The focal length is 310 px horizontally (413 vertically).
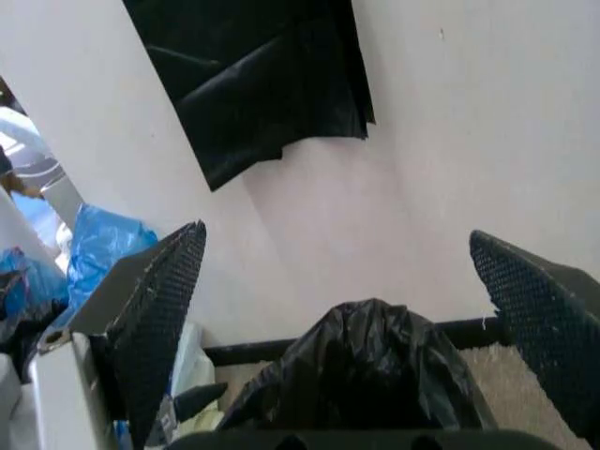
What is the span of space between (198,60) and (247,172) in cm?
17.6

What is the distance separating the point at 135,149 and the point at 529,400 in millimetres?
784

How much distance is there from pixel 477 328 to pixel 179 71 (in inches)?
23.84

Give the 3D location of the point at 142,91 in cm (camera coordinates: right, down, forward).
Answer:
(-27.0, -17.9, 53.8)

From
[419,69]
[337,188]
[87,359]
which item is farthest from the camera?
[337,188]

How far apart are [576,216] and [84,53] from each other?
2.675ft

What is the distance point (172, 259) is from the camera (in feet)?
0.310

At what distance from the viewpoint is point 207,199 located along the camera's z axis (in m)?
0.612

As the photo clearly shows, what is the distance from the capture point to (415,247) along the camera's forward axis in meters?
0.531

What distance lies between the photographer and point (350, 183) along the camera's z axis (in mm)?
510

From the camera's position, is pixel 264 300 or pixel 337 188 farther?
pixel 264 300

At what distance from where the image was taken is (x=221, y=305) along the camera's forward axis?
0.756 metres

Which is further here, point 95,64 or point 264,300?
point 264,300

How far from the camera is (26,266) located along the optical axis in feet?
2.833

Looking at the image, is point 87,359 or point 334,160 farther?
point 334,160

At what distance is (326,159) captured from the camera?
1.650 feet

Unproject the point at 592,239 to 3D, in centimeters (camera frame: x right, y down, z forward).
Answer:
(43.9, 1.5, 44.0)

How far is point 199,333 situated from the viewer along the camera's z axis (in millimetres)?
792

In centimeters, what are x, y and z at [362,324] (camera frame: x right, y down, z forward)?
(7.8, 8.6, 35.3)

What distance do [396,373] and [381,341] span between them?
2.9cm

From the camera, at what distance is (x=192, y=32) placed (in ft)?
1.331

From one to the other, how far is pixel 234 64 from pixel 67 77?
373 mm

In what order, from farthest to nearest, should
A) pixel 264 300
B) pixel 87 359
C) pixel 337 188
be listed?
pixel 264 300 → pixel 337 188 → pixel 87 359
